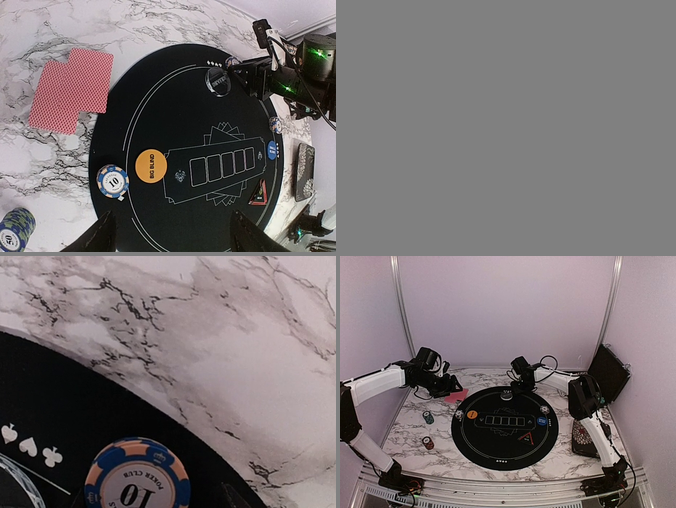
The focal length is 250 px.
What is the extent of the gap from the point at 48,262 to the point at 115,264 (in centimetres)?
3.4

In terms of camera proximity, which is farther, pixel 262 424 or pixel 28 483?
pixel 262 424

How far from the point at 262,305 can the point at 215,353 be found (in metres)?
0.04

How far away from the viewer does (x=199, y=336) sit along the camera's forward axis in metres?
0.11

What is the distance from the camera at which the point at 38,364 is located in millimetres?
97

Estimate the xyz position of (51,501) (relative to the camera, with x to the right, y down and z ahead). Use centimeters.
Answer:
(-5.0, 5.2, 9.2)

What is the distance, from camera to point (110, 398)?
3.97 inches

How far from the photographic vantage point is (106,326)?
0.11 m

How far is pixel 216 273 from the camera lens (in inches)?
4.62

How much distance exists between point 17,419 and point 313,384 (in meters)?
0.15

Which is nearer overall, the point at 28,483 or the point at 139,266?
the point at 28,483

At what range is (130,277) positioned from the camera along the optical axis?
110 millimetres

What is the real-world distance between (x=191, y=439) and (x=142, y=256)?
89 millimetres

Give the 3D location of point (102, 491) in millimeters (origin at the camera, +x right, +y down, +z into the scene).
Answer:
(-23, 40, 84)

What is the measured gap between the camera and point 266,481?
112mm

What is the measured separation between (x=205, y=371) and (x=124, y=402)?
3.8 cm

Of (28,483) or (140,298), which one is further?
(140,298)

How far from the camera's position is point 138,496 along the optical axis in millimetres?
86

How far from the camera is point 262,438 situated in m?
0.11

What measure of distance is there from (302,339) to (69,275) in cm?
12.5

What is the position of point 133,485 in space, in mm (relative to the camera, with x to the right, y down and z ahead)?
(-12, 38, 86)
